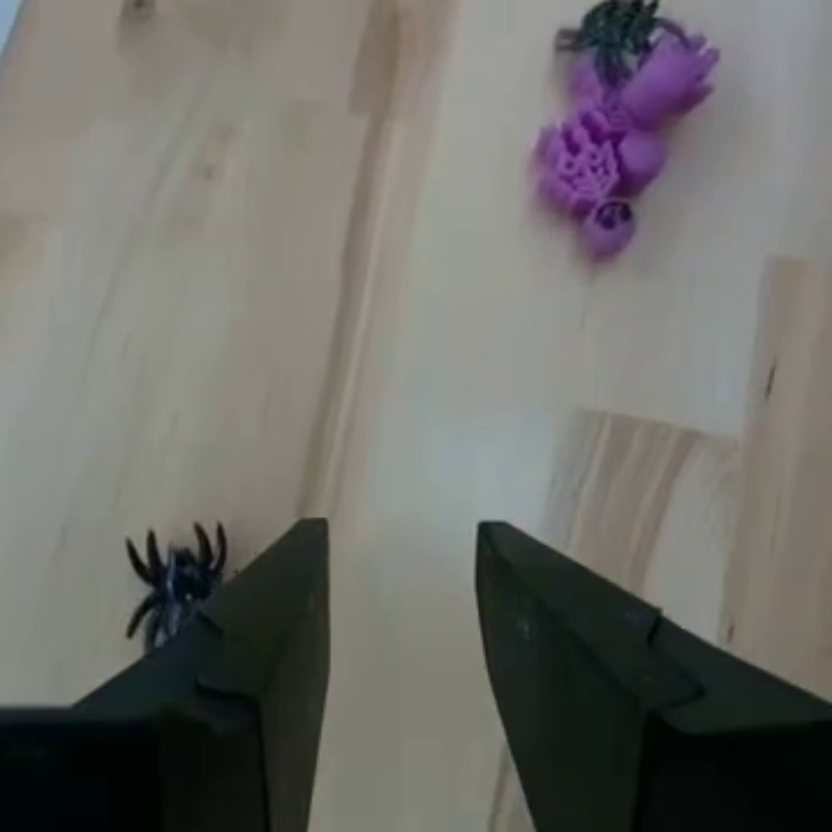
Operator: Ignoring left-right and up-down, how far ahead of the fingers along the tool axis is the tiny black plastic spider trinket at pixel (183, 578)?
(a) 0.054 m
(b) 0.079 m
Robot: a
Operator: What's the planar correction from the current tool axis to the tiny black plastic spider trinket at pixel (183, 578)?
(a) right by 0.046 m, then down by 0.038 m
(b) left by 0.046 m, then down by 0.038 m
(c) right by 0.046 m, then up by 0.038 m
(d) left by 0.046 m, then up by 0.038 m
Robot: b
